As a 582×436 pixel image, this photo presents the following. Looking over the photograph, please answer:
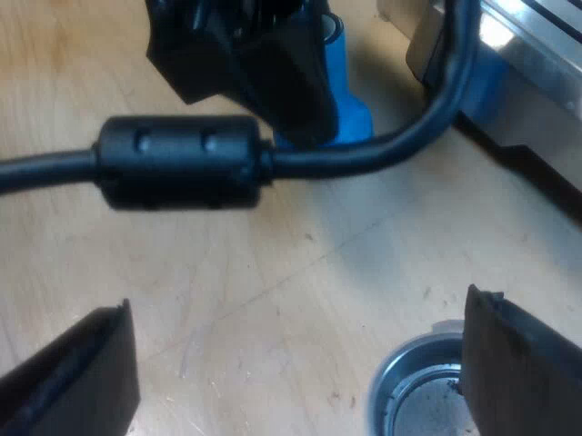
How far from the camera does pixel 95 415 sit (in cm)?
8.5

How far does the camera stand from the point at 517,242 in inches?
9.59

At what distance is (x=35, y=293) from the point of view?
252mm

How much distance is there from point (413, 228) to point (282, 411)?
9.9 centimetres

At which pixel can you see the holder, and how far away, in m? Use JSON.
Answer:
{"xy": [418, 391], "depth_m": 0.212}

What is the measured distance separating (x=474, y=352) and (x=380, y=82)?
221mm

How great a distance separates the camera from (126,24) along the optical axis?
0.35 metres

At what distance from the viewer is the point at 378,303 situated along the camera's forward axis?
234 mm

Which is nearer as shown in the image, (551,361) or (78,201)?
(551,361)

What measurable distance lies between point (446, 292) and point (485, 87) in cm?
9.5

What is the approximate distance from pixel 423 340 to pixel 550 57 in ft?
0.41

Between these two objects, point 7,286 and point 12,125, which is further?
point 12,125

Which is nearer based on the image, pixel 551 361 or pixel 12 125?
pixel 551 361

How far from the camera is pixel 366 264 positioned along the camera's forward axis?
0.803ft

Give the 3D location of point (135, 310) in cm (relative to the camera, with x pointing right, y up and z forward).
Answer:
(-7.1, -3.6, 24.3)

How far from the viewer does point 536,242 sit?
243 millimetres

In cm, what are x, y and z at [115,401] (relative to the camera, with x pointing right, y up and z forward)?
(-3.1, -2.9, 9.3)

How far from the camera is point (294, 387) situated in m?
0.22
